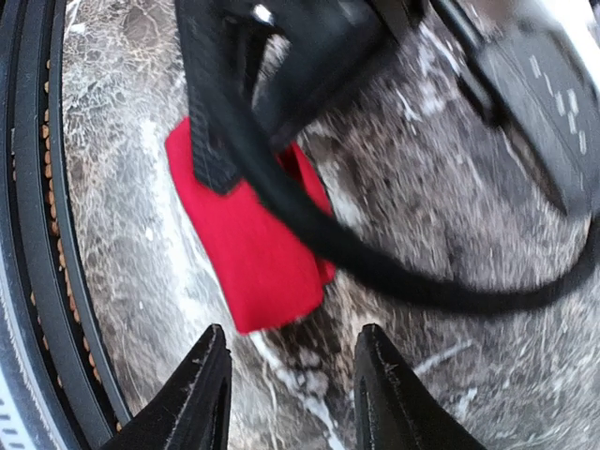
The distance from the camera to the spot at x=458, y=229 is 144 millimeters.
The spot at x=298, y=392 is at a depth of 137 millimeters.
The actual distance between the spot at x=502, y=106 and the spot at x=527, y=411 is close to 189 millimeters.
Out of the spot at x=502, y=106 and the spot at x=420, y=247, closest to the camera is the spot at x=502, y=106.
The spot at x=466, y=281 has a depth from the camera of 143 millimeters.
